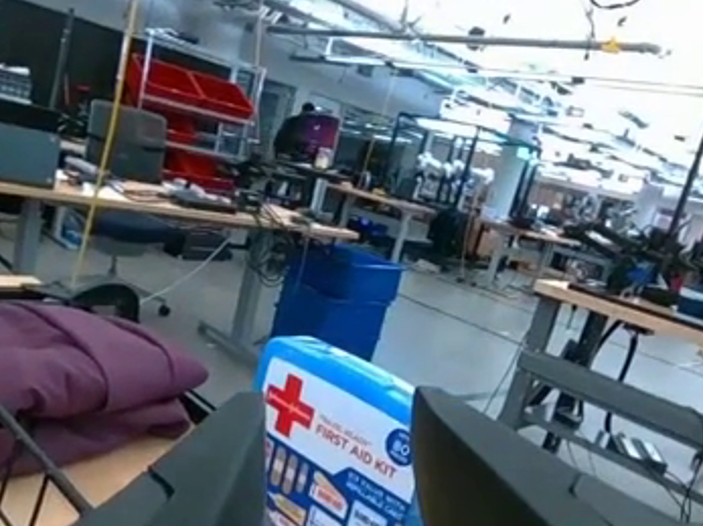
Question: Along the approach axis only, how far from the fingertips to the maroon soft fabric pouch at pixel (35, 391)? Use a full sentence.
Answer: The forward distance from the fingertips along the gripper's pointing direction to the maroon soft fabric pouch at pixel (35, 391) is 29.9 centimeters.

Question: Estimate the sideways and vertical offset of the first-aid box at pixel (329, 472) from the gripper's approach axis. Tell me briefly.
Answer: You'd move 2.5 centimeters to the right and 18.9 centimeters down.

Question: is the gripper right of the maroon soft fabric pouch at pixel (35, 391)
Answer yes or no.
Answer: yes

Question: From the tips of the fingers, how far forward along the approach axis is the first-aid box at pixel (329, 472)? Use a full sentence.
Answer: Along the tool axis, the first-aid box at pixel (329, 472) sits beyond the tool tip by 25.4 centimeters.

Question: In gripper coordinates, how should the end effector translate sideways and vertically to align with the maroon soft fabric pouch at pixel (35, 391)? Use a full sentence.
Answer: Move the gripper 17.2 centimeters to the left and 15.6 centimeters down.

